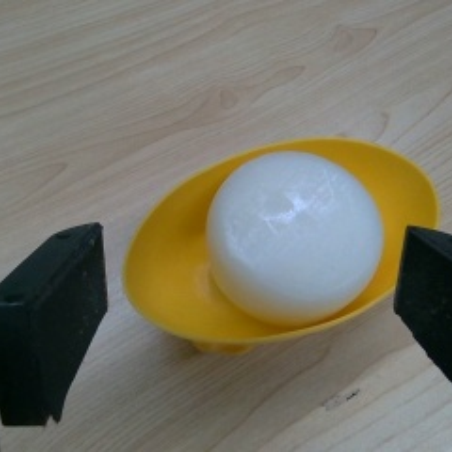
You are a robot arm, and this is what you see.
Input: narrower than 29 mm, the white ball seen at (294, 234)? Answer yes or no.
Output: no
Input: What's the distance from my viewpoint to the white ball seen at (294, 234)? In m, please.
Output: 0.142 m
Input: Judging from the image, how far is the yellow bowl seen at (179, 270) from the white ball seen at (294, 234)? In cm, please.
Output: 5.4 cm
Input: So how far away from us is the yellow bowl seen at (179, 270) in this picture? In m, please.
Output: 0.171 m
